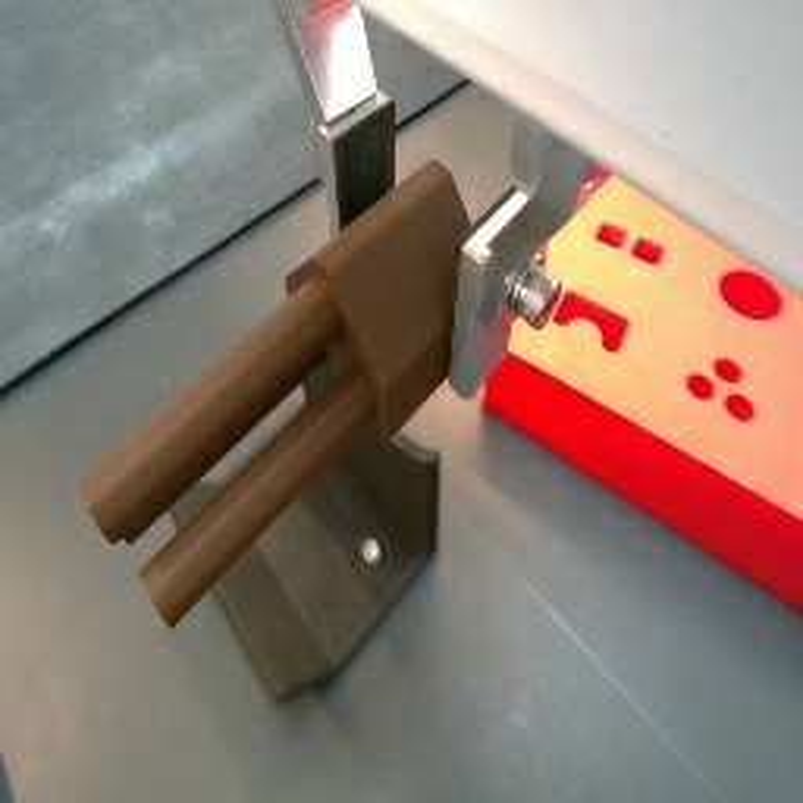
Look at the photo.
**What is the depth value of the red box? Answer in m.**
0.275

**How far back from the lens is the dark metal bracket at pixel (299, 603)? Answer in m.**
0.266

